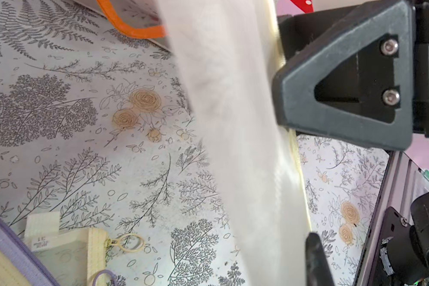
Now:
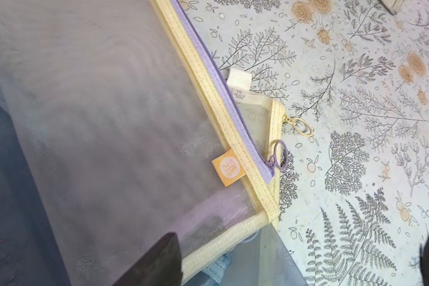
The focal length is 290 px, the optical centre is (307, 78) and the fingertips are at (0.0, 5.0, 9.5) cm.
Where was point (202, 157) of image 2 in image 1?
out of view
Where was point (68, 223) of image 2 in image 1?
out of view
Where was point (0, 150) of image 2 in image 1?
out of view
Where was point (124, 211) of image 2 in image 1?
out of view
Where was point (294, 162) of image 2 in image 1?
[127, 284]
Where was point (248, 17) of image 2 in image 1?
[54, 148]
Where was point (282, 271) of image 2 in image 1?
out of view
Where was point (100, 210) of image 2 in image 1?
out of view
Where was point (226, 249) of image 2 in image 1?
out of view
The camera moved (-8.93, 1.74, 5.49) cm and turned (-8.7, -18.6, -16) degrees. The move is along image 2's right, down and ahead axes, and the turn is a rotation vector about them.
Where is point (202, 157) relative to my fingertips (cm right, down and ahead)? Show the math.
Same point in image 1: out of view, so can't triangulate
Depth by eye ≈ 22.3 cm
Right of the camera ≈ -8.0 cm
Down from the camera ≈ 5.7 cm
From the fingertips = (right, down, depth) - fingertips = (-8.0, 5.7, 22.3) - (0.0, 5.0, 9.5) = (-8.0, 0.7, 12.8) cm
Between the fingers? no
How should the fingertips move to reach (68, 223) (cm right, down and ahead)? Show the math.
Same point in image 1: out of view, so can't triangulate
Depth by eye ≈ 17.0 cm
Right of the camera ≈ -14.0 cm
Down from the camera ≈ 7.9 cm
From the fingertips = (right, down, depth) - fingertips = (-14.0, 7.9, 17.0) - (0.0, 5.0, 9.5) = (-14.0, 2.9, 7.5) cm
Between the fingers? no
